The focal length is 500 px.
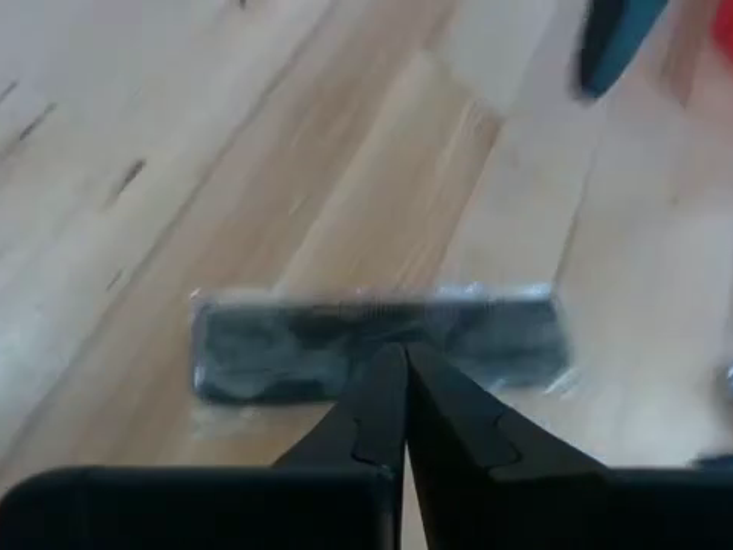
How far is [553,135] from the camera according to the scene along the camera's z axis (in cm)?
20.4

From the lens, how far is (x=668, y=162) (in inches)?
9.04

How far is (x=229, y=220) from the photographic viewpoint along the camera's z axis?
14.3 centimetres

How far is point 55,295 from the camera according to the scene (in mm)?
121

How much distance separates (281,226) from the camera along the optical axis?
14.9 centimetres

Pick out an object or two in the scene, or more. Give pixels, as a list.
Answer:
- comb [377,344]

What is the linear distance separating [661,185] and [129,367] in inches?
8.96

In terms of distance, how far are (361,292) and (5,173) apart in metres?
0.099

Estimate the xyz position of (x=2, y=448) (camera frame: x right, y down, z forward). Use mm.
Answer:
(-82, 39, 110)

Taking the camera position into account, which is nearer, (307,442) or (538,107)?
(307,442)

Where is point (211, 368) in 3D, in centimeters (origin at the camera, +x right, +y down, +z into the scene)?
(-4.1, 2.5, 13.2)

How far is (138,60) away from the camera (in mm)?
144

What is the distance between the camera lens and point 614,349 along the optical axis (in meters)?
0.189

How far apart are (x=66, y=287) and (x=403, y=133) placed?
11.5 centimetres

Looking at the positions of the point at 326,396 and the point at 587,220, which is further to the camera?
the point at 587,220

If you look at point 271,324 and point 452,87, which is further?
point 452,87

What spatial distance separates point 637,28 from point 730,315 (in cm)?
16.5

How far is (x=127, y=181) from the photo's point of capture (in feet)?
0.442
